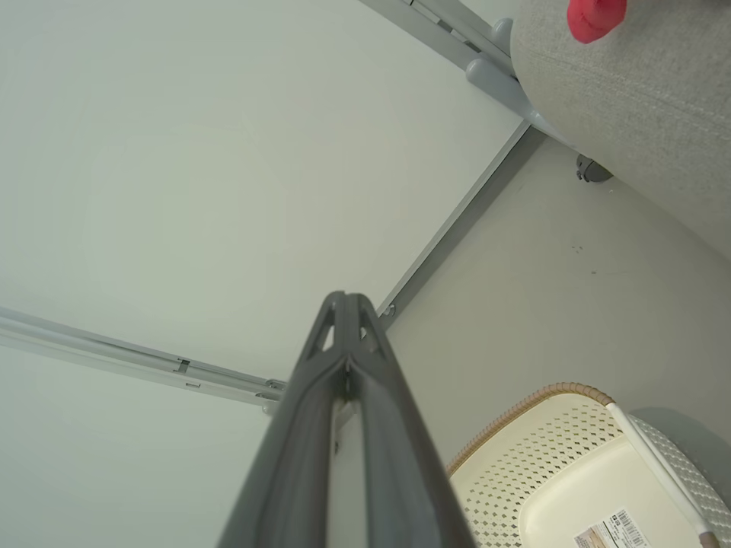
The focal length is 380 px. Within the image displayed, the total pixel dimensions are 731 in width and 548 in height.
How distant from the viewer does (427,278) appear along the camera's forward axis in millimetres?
993

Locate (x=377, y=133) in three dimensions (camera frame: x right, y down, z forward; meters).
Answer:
(0.022, -0.271, 0.724)

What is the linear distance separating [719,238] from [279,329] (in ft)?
2.948

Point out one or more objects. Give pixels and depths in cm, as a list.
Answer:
- basket [533,457]: 49.1 cm

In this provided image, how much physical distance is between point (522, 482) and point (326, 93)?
26.96 inches

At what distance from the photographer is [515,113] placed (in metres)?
0.735

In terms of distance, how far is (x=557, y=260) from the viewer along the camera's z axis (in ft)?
2.181

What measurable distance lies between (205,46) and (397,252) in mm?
564

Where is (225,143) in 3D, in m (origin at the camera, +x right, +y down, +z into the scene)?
(-0.268, -0.251, 0.697)

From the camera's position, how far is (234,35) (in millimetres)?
595

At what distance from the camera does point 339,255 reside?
884mm

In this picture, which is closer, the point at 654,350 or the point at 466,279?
the point at 654,350

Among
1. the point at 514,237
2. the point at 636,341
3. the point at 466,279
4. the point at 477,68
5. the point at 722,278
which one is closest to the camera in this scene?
the point at 722,278

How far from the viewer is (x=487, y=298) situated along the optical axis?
0.779 metres

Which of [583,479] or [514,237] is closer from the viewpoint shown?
[583,479]

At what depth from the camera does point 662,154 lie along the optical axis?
0.247m

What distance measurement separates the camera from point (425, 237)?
0.883m

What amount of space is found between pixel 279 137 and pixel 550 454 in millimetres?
667
